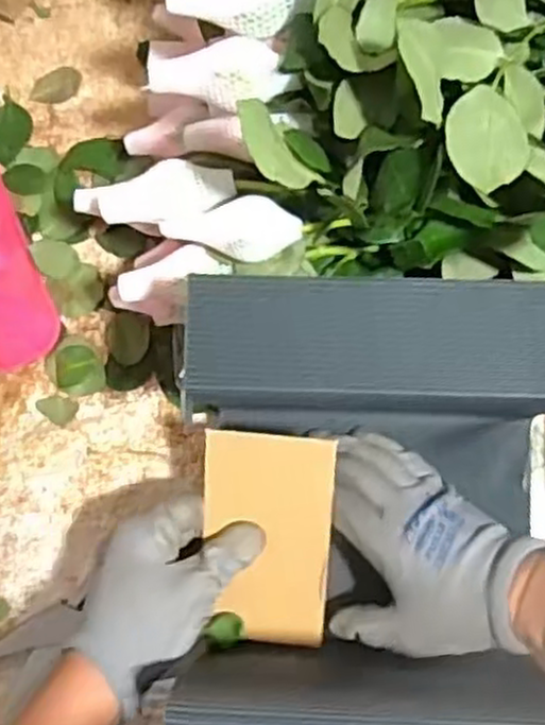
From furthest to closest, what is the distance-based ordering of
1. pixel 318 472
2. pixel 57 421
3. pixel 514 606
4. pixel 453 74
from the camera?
pixel 57 421 > pixel 318 472 > pixel 514 606 > pixel 453 74

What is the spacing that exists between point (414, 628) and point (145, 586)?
15.9 cm

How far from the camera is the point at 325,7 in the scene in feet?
1.30

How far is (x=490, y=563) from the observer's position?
0.46 metres

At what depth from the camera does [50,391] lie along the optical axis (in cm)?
58.2

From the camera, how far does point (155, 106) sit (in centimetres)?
59.5

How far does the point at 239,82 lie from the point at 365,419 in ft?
0.77

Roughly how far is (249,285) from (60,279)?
0.24m

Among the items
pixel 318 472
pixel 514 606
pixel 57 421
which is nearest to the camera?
pixel 514 606

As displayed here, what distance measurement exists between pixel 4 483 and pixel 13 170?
23.2 cm

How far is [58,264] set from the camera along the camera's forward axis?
59.3cm

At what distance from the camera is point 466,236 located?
422mm

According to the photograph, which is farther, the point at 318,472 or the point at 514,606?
the point at 318,472

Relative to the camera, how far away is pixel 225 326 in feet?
1.33

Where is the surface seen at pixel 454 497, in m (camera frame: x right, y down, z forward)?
(0.114, 0.085, 0.493)

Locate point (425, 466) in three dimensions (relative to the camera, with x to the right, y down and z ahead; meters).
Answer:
(0.100, 0.068, 0.511)

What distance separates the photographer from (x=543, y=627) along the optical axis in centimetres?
42.3

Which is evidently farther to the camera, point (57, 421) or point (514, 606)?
point (57, 421)

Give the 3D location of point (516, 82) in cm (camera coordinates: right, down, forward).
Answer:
(12.9, -14.8, 41.6)

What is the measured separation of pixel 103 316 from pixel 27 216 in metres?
0.10

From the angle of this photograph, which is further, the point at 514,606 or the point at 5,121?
the point at 5,121

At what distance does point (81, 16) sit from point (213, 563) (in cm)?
43.3

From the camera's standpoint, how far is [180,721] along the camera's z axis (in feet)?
1.25
